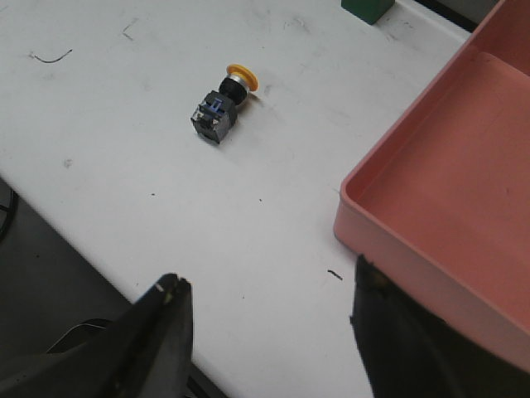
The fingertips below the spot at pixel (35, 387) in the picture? no
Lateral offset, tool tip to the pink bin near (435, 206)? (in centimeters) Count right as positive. +16.3
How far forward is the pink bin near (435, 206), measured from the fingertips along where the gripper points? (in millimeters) 271
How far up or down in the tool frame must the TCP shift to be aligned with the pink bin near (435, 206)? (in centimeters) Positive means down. +8.5
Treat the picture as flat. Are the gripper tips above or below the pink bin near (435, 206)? below
